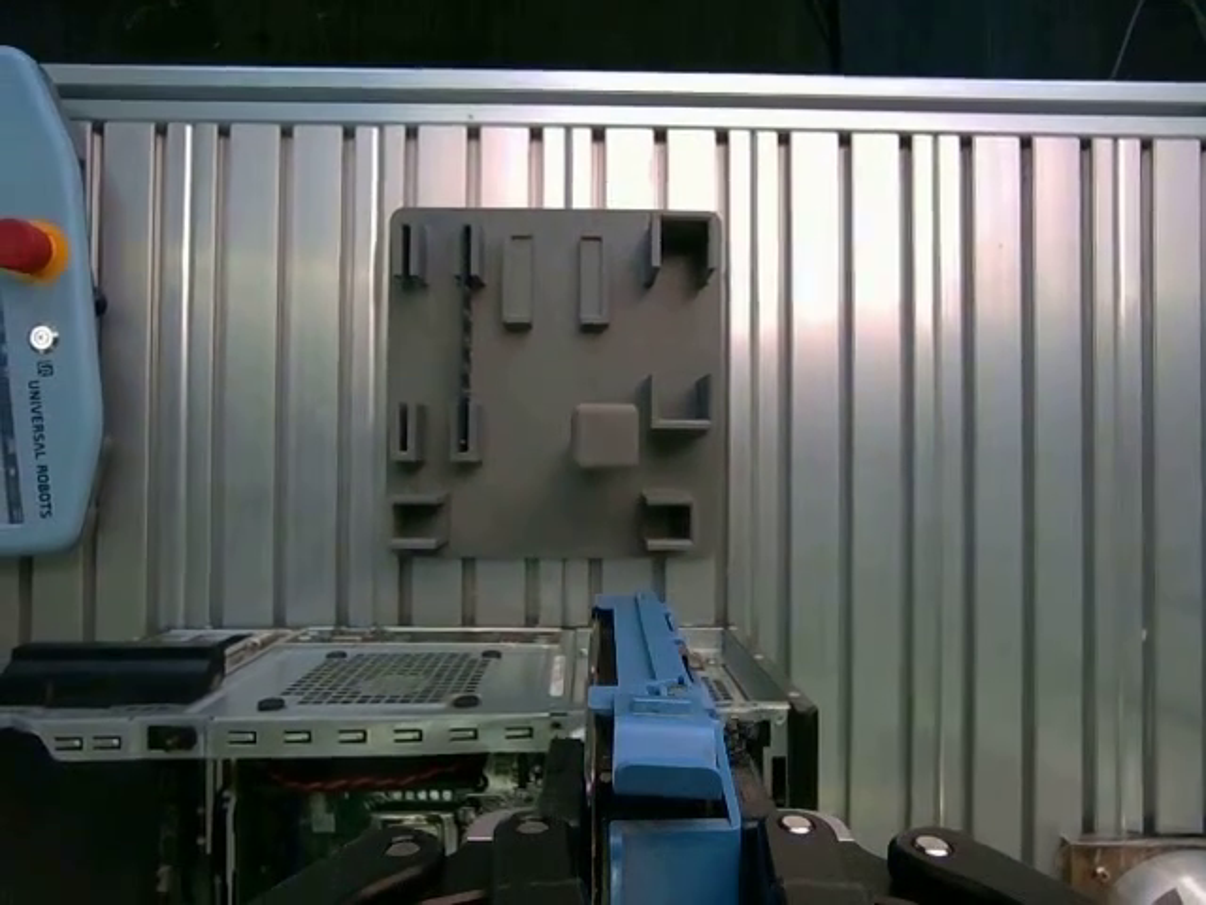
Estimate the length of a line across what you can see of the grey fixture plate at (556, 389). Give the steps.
True span ≈ 21.4 cm
Opposite edges: (550, 557), (561, 211)
Span in pixels = √((561 − 550)² + (557 − 211)²) = 346 px
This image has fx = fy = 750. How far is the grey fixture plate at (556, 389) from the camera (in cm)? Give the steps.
Depth = focal length × true span ÷ span in pixels = 750 × 21.4 ÷ 346 = 46.4 cm
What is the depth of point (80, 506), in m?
0.426
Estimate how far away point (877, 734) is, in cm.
47.2
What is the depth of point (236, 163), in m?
0.466
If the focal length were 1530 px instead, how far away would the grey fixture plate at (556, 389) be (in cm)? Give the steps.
Depth = focal length × true span ÷ span in pixels = 1530 × 21.4 ÷ 346 = 94.6 cm
